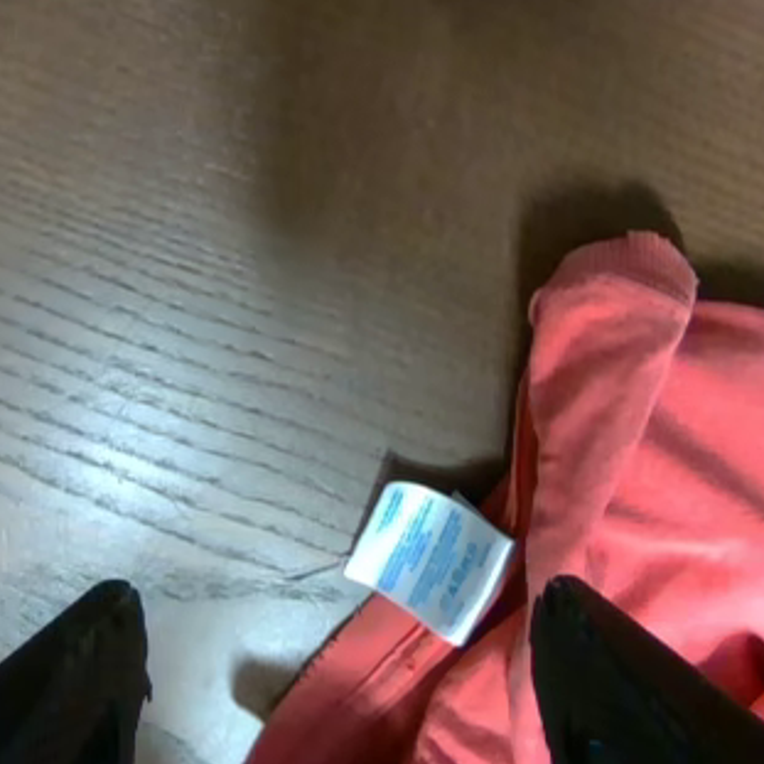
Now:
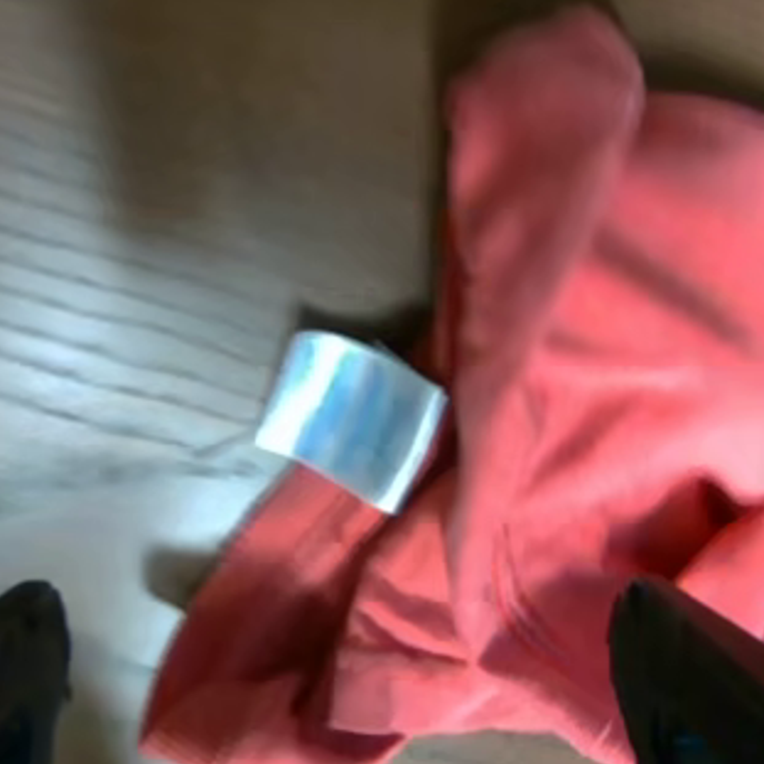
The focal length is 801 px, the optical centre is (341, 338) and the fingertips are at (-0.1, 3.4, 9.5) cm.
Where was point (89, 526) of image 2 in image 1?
[190, 635]
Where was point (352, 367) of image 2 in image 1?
[434, 513]
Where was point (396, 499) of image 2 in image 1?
[465, 635]
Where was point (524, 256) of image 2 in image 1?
[589, 438]
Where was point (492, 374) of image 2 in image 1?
[558, 536]
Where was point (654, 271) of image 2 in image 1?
[703, 454]
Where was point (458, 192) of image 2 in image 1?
[535, 381]
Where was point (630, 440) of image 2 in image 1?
[679, 602]
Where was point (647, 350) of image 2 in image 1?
[695, 523]
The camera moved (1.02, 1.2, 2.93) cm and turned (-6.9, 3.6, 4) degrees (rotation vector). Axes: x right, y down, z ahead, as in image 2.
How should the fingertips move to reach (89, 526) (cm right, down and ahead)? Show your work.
Same point in image 1: (190, 635)
Lens distortion: small
Corrected for the turn = (190, 635) rotated by (6.9, -3.6, -4) degrees = (161, 544)
Parallax in x = 161 - 89 = 72 px
Pixels from centre = 161 - 341 = -180 px
Depth = (focal length * move right - pixels from centre * move ahead) / parallax = (801 * 1.02 - (-180) * 2.93) / 72 = (817.02 - (-527.4)) / 72 = 1344.42 / 72 = 18.7 cm
Right of the camera = (x - centre x) * depth / focal length = (89 - 341) * 18.7 / 801 = -5.9 cm
Down from the camera = (y - centre y) * depth / focal length = (526 - 338) * 18.7 / 801 = 4.4 cm
From the fingertips = (right, down, depth) - fingertips = (-5.9, 4.4, 18.7) - (-0.1, 3.4, 9.5) = (-5.8, 1.0, 9.2) cm
Between the fingers? no
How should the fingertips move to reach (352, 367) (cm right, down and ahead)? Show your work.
Same point in image 1: (434, 513)
Lens distortion: small
Corrected for the turn = (434, 513) rotated by (6.9, -3.6, -4) degrees = (390, 408)
Parallax in y = 408 - 367 = 41 px
Pixels from centre = 408 - 338 = 70 px
Depth = (focal length * move down - pixels from centre * move ahead) / parallax = (801 * 1.2 - 70 * 2.93) / 41 = (961.2 - 205.1) / 41 = 756.1 / 41 = 18.4 cm
Right of the camera = (x - centre x) * depth / focal length = (352 - 341) * 18.4 / 801 = 0.3 cm
Down from the camera = (y - centre y) * depth / focal length = (367 - 338) * 18.4 / 801 = 0.7 cm
From the fingertips = (right, down, depth) - fingertips = (0.3, 0.7, 18.4) - (-0.1, 3.4, 9.5) = (0.4, -2.7, 8.9) cm
Between the fingers? no
